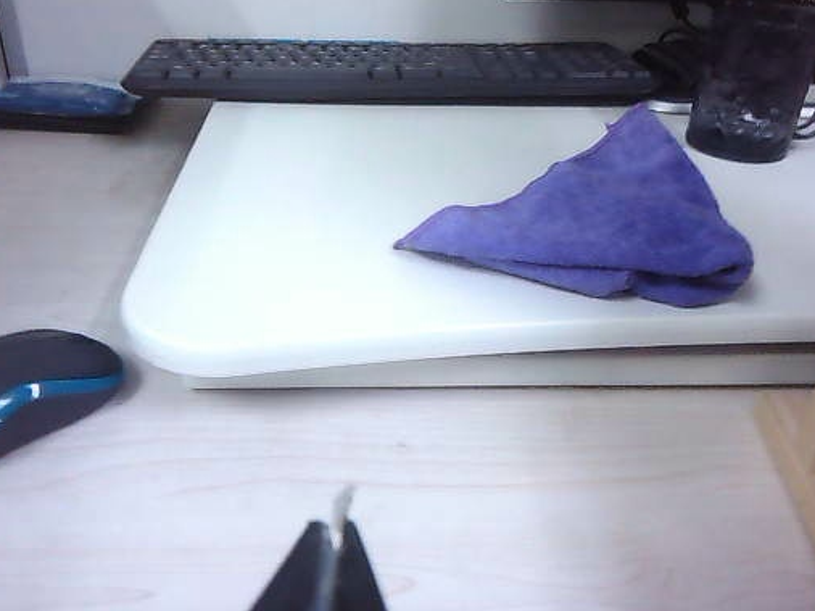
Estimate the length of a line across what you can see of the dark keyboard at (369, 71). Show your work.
Physical size ≈ 43.7 cm
Opposite edges: (131, 69), (649, 74)
Apparent size = √((649 - 131)² + (74 - 69)²) = 518 px
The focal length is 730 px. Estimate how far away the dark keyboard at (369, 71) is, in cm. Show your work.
Distance = focal length × physical size / apparent size = 730 × 43.7 / 518 = 61.6 cm
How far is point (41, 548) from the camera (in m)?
0.293
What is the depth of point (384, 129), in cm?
56.1
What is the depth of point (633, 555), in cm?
30.6
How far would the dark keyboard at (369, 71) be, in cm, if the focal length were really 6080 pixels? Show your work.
Distance = focal length × physical size / apparent size = 6080 × 43.7 / 518 = 512.9 cm
